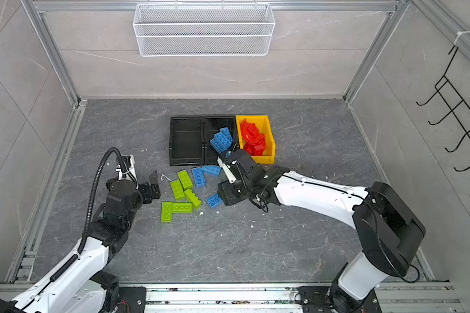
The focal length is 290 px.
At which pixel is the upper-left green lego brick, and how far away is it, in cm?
(179, 193), 93.5 cm
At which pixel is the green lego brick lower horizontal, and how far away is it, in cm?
(176, 207), 91.4 cm
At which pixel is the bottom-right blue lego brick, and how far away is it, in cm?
(225, 131), 108.5 cm
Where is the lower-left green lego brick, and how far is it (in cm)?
(166, 207), 92.0 cm
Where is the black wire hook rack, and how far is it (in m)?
(453, 104), 0.767 m
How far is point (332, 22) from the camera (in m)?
1.00
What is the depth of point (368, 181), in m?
0.99
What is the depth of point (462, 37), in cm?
70.4
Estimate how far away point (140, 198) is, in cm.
75.6
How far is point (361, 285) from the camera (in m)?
0.59
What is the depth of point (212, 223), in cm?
89.3
